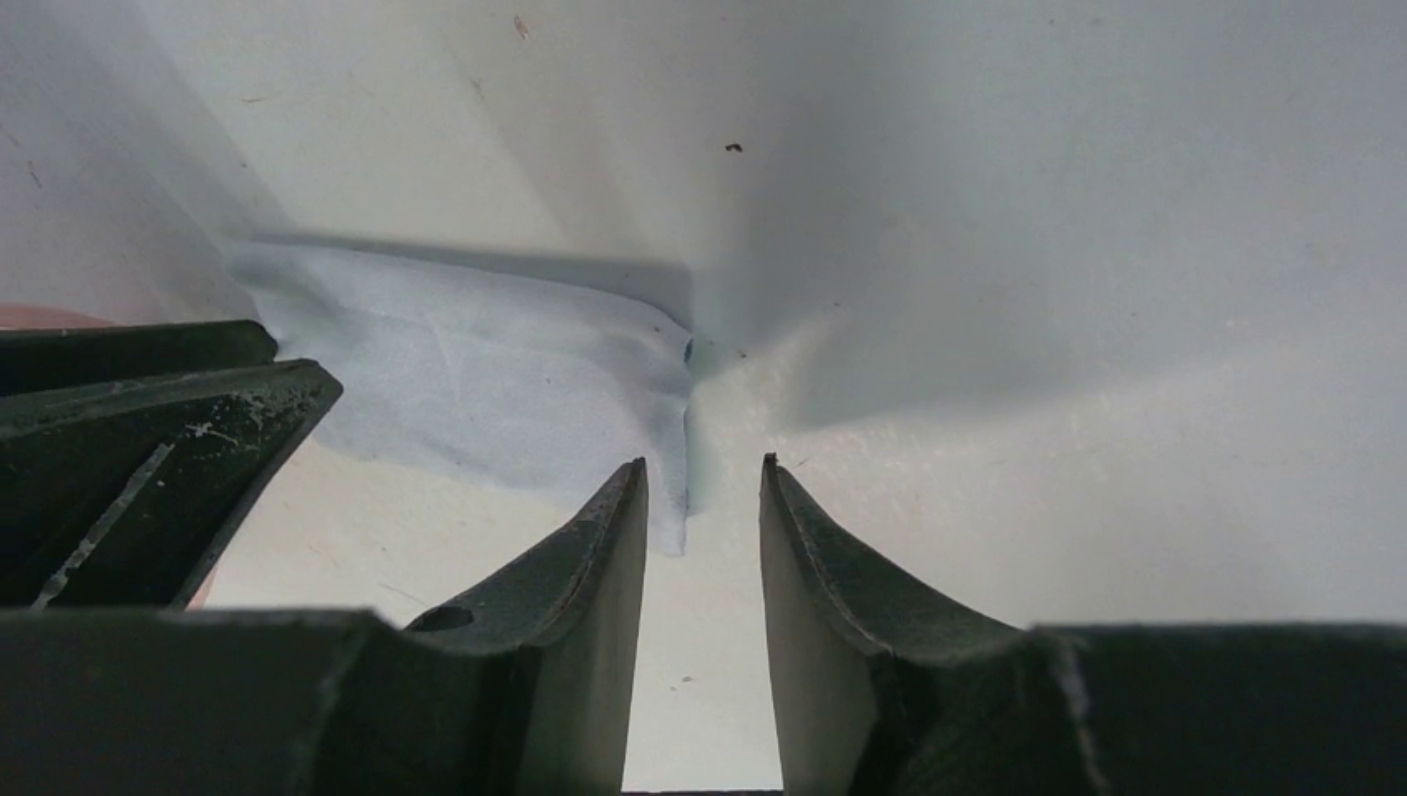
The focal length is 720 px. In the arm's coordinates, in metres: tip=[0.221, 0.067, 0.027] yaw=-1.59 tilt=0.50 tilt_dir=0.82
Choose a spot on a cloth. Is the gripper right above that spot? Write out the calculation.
Cloth: pixel (510, 373)
Where the gripper would land: (734, 428)
Error right in the picture ≈ -0.060 m
Error up in the picture ≈ 0.002 m
Picture right, in the arm's axes = (cos(yaw), sin(yaw)) = (cos(-1.59), sin(-1.59)) = (-0.019, -1.000)
Picture up, in the arm's axes = (-sin(yaw), cos(yaw)) = (1.000, -0.019)
Move = error right × picture right + error up × picture up = -0.060 × (-0.019, -1.000) + 0.002 × (1.000, -0.019) = (0.003, 0.060) m
New position = tip + move = (0.221, 0.067) + (0.003, 0.060) = (0.224, 0.127) m
Length of the move = √(0.003² + 0.060²) = 0.060 m
Lined up (within 0.02 m)? 0.060 ≥ 0.02, so no
